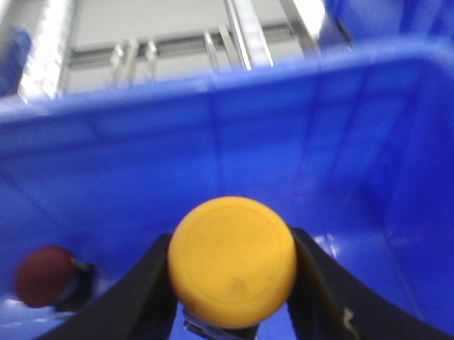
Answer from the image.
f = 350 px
**What is the longest measurement of the red button at column 42, row 277? Reply in plain English.**
Around 55 millimeters, longest side.

**How far does the camera sit from the yellow button at column 233, row 248? Reply in plain English.**
It's 104 millimeters away.

**Estimate the distance from the camera to the red button at column 42, row 277. Reply in plain English.**
The red button at column 42, row 277 sits about 226 millimeters away.

**i need the depth for the blue box at column 213, row 135
Reply in plain English.**
About 232 millimeters.

